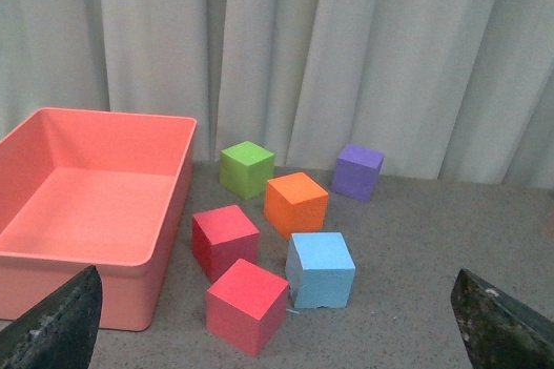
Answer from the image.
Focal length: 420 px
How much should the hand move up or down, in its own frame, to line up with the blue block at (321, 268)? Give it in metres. Down 0.205 m
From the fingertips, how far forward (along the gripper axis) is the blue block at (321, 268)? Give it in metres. 0.263 m
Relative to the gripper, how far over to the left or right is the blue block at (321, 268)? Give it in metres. Right 0.079 m
